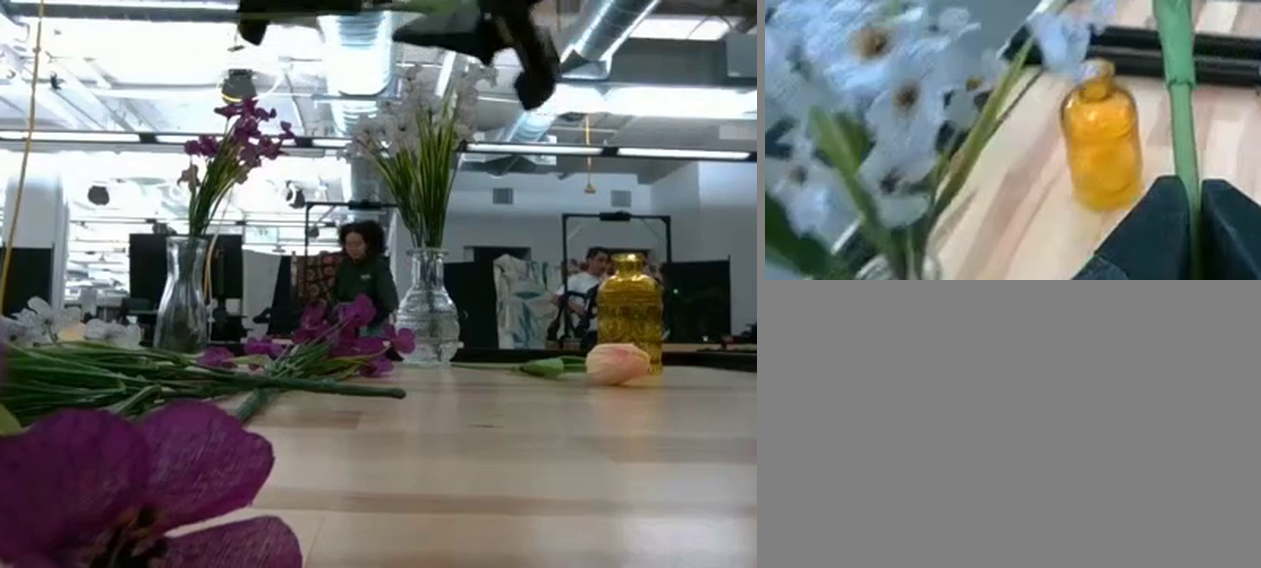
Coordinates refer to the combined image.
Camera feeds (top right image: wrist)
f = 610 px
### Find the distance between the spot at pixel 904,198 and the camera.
Roughly 22.5 cm.

